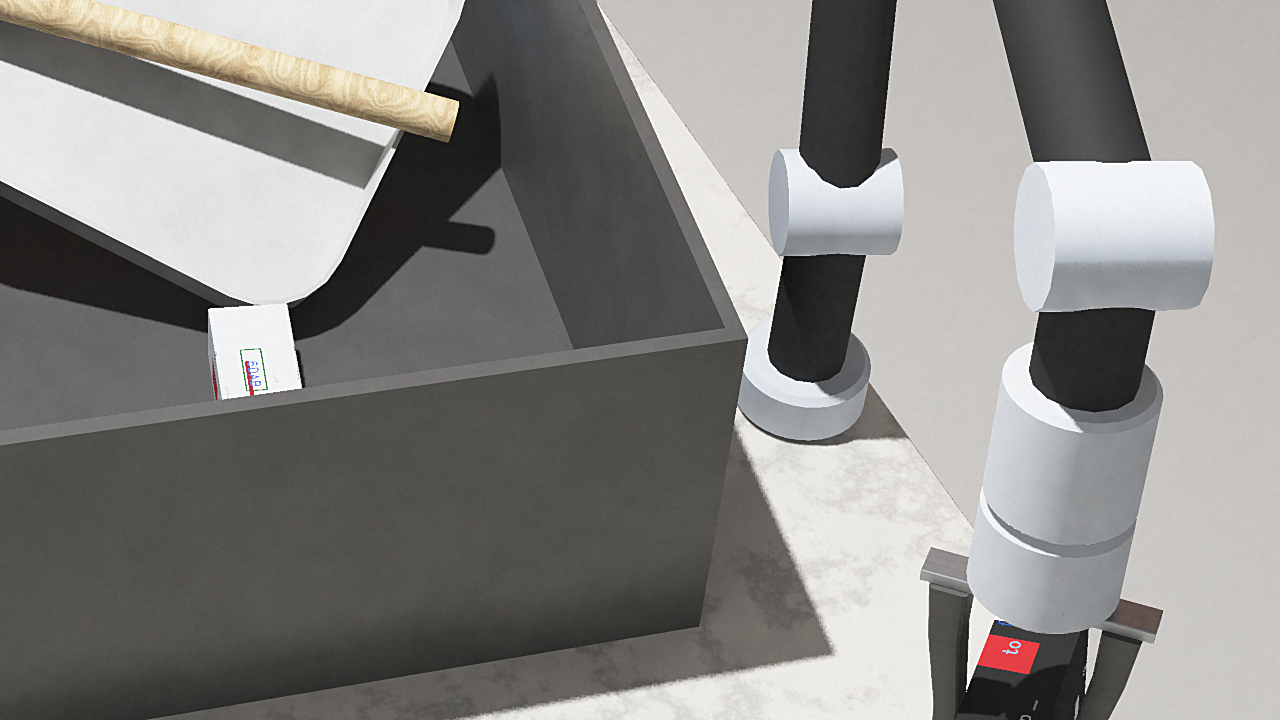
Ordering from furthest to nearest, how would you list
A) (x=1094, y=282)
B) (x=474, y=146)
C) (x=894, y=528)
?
(x=474, y=146) > (x=894, y=528) > (x=1094, y=282)

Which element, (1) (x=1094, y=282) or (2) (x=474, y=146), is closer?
(1) (x=1094, y=282)

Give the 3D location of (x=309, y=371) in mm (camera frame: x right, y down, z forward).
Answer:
(-191, 7, 1824)

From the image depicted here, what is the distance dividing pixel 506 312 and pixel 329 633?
0.308 meters

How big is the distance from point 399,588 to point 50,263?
37.5cm

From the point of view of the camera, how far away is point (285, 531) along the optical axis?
1566 mm

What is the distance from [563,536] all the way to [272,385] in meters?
0.223

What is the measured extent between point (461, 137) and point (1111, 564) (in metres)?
0.773

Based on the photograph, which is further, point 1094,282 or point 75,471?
point 75,471

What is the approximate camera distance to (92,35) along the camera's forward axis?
5.921 ft

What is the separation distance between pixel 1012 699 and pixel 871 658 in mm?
316

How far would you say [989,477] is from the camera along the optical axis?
1.308 metres

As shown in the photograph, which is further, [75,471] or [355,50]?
[355,50]

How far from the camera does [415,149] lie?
1971 mm

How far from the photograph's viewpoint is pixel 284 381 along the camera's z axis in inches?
69.41

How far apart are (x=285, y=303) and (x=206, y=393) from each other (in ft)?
0.227

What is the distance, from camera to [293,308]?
186.0 centimetres

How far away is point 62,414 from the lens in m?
1.781

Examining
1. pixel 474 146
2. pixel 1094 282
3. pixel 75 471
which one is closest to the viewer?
pixel 1094 282

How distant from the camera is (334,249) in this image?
186.7 centimetres

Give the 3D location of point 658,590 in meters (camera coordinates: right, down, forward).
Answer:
(0.010, 0.123, 1.687)

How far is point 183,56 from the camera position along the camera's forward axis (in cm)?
181.1

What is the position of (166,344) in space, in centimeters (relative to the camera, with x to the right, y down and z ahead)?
(-27.4, -0.9, 182.8)
